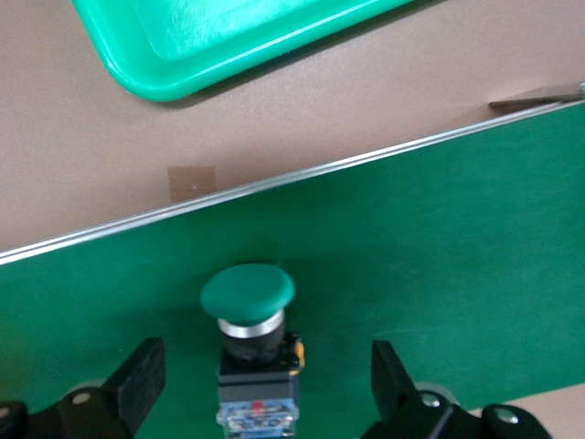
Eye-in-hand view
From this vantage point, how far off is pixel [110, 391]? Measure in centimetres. 11.3 centimetres
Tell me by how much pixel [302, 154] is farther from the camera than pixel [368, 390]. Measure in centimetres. 3.5 centimetres
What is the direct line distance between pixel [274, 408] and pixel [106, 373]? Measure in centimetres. 9.0 centimetres
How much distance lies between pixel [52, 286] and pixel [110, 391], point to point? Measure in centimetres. 7.4 centimetres
